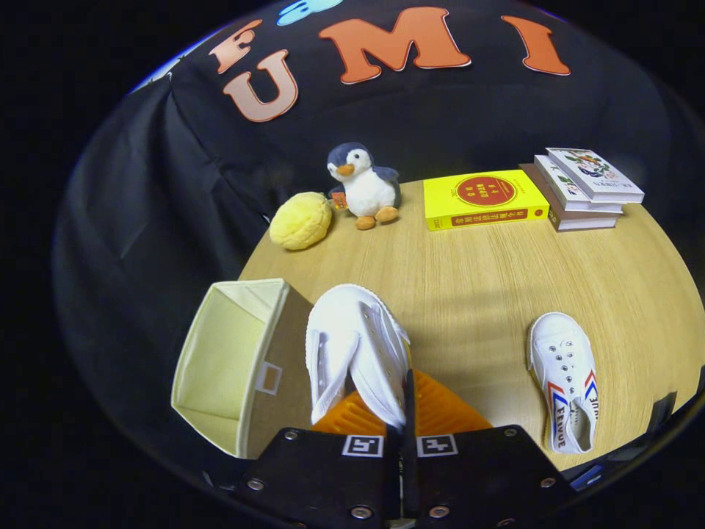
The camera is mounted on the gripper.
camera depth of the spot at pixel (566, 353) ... 0.17 m
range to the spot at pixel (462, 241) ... 0.41 m
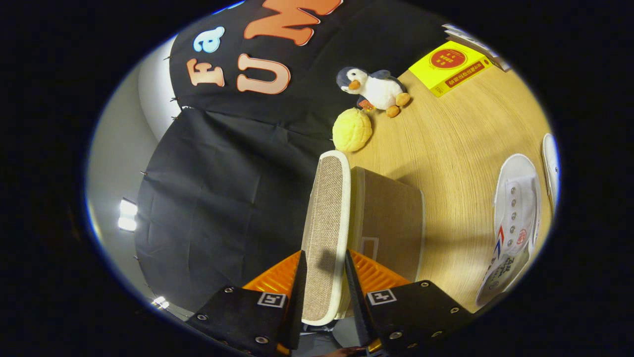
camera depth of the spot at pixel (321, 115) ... 0.90 m
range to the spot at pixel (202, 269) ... 0.67 m
